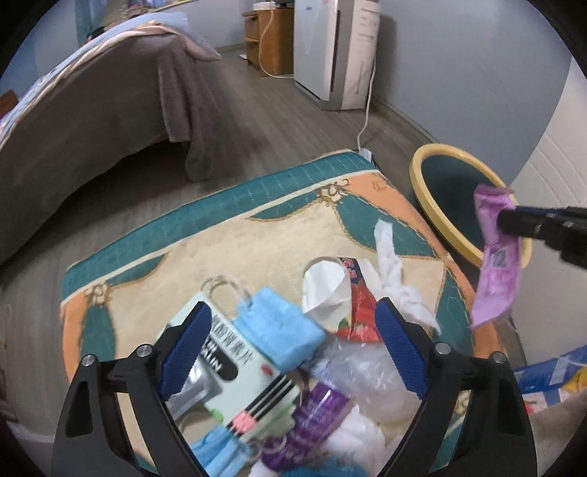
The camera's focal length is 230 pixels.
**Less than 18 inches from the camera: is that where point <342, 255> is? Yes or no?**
yes

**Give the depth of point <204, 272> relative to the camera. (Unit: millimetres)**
222 millimetres

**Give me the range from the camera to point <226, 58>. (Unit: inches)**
64.4 inches

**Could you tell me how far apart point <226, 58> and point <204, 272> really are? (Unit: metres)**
2.422 metres

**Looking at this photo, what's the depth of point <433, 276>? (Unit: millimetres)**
213 millimetres

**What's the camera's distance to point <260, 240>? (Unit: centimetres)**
24.1 centimetres

